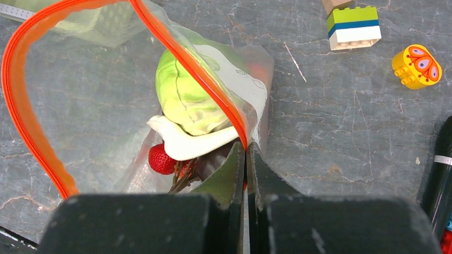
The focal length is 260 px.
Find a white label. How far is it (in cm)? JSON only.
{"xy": [445, 160], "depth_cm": 34.8}
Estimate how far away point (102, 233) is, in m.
0.03
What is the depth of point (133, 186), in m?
0.36
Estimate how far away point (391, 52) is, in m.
0.40
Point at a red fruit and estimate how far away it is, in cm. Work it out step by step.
Location: (162, 163)
Edges: (150, 148), (171, 173)
Size in pixels = sqrt((171 - 150)^2 + (173 - 148)^2) = 33 px
Physical size: about 3.7 cm
Depth = focal length * physical size / size in pixels = 260 * 3.7 / 33 = 29.2 cm
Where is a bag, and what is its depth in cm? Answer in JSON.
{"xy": [80, 61], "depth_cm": 39.0}
